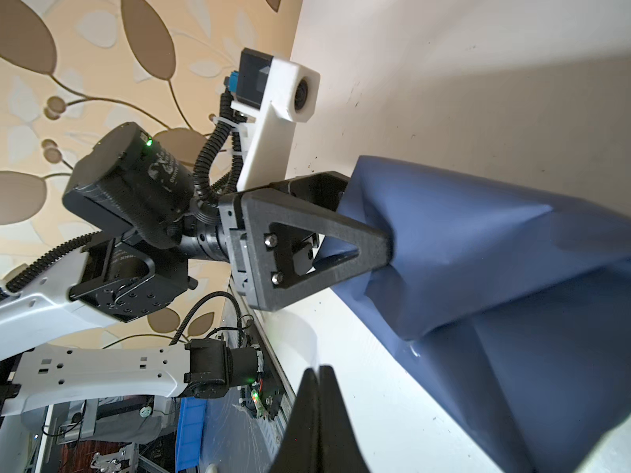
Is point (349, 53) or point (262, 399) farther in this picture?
point (262, 399)

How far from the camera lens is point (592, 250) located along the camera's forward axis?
6.5 cm

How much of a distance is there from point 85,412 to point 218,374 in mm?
696

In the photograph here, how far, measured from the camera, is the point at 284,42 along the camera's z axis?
0.665 metres

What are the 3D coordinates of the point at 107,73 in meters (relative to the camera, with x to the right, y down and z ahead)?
(-0.417, -0.308, 0.529)

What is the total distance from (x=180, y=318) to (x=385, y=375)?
669 millimetres

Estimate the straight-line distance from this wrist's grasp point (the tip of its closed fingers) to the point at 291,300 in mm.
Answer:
60

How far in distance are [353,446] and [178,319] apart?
2.709 ft

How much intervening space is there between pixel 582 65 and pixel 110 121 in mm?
730

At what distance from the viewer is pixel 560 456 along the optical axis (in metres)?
0.069

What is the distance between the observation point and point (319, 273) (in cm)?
14.7

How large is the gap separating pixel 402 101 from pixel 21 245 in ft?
2.515

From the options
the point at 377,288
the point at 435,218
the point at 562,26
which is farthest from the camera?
the point at 562,26

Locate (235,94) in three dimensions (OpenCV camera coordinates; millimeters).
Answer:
(-56, -94, 185)

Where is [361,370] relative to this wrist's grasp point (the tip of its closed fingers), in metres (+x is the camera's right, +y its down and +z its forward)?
(0.055, 0.101, 0.222)

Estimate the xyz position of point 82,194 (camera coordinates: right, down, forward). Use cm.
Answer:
(-15.2, -2.6, 17.4)

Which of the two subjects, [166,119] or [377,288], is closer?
[377,288]

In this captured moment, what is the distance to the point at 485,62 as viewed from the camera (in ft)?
0.752

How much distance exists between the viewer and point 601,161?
0.162 meters

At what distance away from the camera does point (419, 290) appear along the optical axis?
0.369 feet

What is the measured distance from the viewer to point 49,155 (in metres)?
0.529

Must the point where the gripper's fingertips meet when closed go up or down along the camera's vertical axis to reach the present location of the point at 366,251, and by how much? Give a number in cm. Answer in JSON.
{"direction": "up", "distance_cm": 4.1}

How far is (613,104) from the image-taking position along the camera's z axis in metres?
0.160

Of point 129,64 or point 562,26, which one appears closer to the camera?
point 562,26

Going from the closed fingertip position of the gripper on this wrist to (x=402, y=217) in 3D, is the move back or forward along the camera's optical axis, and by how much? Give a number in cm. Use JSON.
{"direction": "forward", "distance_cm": 2.9}

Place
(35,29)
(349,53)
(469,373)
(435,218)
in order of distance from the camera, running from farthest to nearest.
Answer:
(35,29), (349,53), (435,218), (469,373)

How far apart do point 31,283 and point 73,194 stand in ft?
0.419
